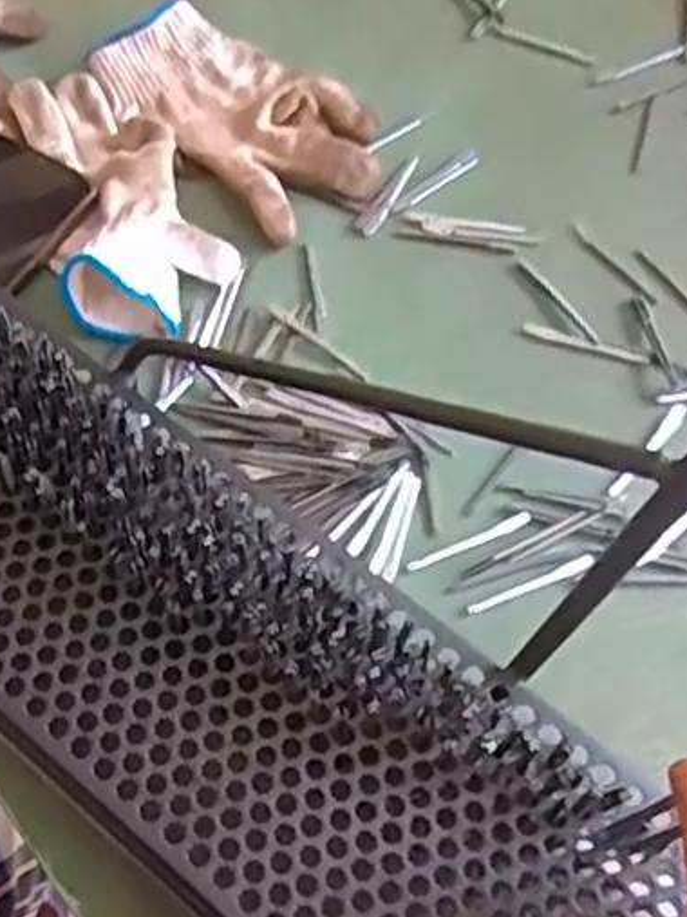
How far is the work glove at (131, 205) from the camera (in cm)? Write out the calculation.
Edges: (85, 69), (159, 336)
Physical size ≈ 15.0 cm
Apparent size = √((159 - 85)² + (336 - 69)²) = 277 px
Focal length ≈ 1060 px
Distance = focal length · physical size / apparent size = 1060 · 15.0 / 277 = 57.4 cm
